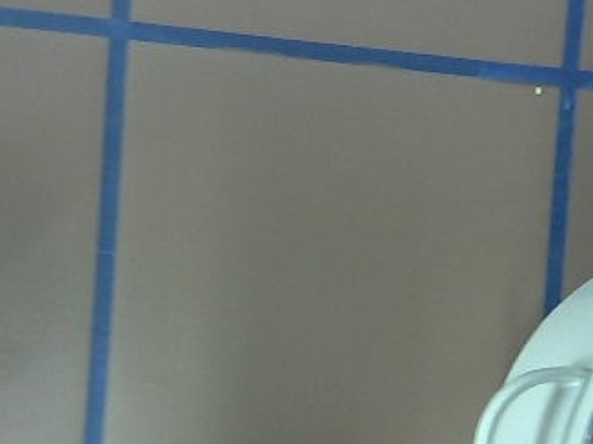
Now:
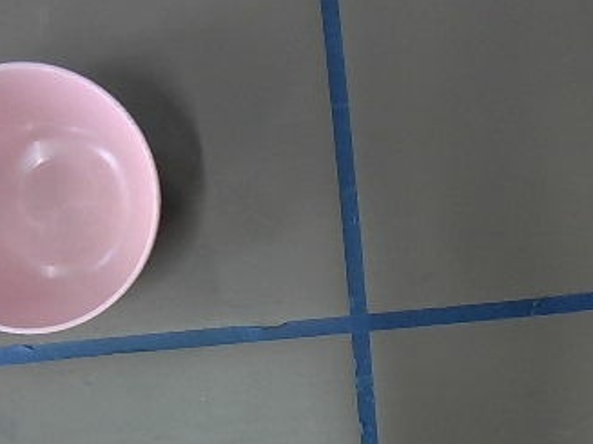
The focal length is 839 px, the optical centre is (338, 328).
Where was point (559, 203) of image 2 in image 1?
[319, 392]
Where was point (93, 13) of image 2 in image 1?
out of view
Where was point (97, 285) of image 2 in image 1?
out of view
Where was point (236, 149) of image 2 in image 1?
out of view
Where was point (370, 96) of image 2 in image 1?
[140, 249]
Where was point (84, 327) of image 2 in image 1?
out of view
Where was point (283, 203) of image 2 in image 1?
[27, 344]
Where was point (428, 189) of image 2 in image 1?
[186, 355]
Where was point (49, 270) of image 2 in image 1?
out of view
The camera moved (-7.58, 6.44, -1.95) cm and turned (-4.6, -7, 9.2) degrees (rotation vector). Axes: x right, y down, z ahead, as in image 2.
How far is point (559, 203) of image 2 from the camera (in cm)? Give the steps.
Same point in image 1: (319, 392)
Lens distortion: small
Corrected for the turn = (319, 392) rotated by (4.6, 7, -9.2) degrees = (426, 319)
Shift in x = 426 − 559 = -133 px
Pixels from centre = 426 − 338 = 88 px
Depth = (focal length × move right − pixels from centre × move ahead) ÷ shift = (839 × (-7.58) − 88 × (-1.95)) ÷ (-133) = (-6359.62 − (-171.6)) ÷ (-133) = -6188.02 ÷ (-133) = 46.5 cm
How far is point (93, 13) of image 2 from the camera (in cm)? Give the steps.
Same point in image 1: out of view, so can't triangulate
Estimated depth ≈ 46.7 cm
